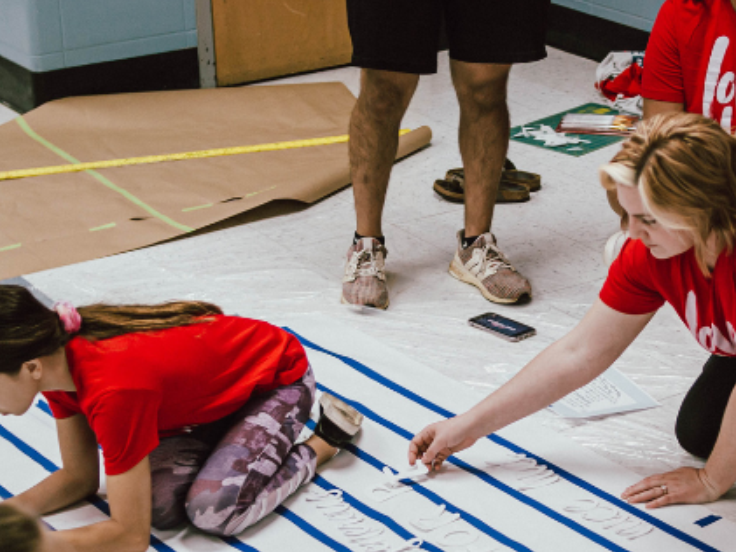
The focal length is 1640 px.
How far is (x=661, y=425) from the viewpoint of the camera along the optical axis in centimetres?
298

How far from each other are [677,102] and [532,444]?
4.05ft

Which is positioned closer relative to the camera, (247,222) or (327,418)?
(327,418)

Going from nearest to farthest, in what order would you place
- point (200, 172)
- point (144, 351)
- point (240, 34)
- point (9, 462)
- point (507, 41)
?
point (144, 351)
point (9, 462)
point (507, 41)
point (200, 172)
point (240, 34)

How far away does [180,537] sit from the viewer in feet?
8.72

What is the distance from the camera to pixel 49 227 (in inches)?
159

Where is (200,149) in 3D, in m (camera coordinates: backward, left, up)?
(-4.58, 0.46, 0.35)

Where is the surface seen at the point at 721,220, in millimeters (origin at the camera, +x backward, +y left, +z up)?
(-2370, -517, 81)

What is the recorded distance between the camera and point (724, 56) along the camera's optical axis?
3689 millimetres

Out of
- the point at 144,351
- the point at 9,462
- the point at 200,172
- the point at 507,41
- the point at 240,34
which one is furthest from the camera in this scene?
the point at 240,34

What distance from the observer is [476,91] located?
3.60 m

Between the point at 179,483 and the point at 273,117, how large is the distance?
2.33 meters

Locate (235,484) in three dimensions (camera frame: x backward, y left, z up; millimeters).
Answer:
(-2609, 210, -332)

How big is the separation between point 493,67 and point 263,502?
132cm

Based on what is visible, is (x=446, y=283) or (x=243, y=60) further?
(x=243, y=60)

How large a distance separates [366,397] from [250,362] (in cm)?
45

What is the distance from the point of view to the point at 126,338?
2476mm

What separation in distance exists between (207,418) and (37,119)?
2.34m

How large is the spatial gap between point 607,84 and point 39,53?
167cm

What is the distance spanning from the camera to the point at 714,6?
12.2ft

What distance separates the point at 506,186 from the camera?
4181 mm

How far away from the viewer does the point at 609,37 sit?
17.4ft
